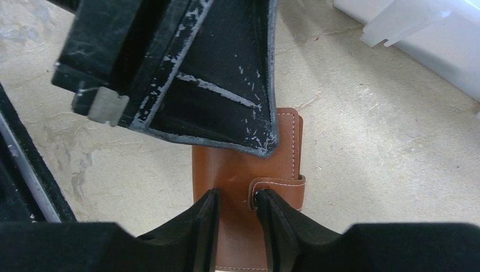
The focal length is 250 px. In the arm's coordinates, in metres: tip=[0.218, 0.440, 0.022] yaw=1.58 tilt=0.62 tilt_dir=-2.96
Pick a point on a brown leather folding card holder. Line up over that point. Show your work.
Brown leather folding card holder: at (232, 170)
Spot straight below the gripper: (241, 183)
Gap right in the image ≈ -0.005 m
Gap up in the image ≈ 0.008 m
Image right, in the arm's axes = (cos(yaw), sin(yaw)) = (cos(1.58), sin(1.58)) = (-0.009, 1.000)
Image up, in the arm's axes = (-sin(yaw), cos(yaw)) = (-1.000, -0.009)
Move = gap right × image right + gap up × image up = -0.005 × (-0.009, 1.000) + 0.008 × (-1.000, -0.009) = (-0.008, -0.005) m
Target = tip + move = (0.218, 0.440) + (-0.008, -0.005) = (0.210, 0.435) m
Length of the move = √((-0.008)² + (-0.005)²) = 0.009 m
Lined up already (within 0.02 m)? 0.009 < 0.02, so yes
